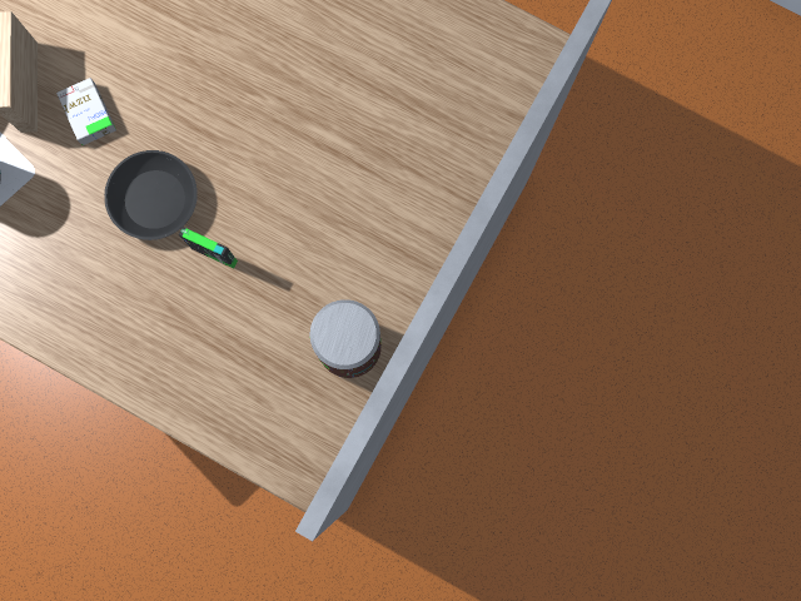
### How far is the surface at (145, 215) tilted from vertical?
90 degrees

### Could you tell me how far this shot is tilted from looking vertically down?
10 degrees

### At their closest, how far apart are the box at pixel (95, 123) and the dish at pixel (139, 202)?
46 millimetres

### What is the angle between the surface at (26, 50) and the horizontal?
90 degrees

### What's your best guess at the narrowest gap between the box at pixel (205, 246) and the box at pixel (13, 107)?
236 millimetres

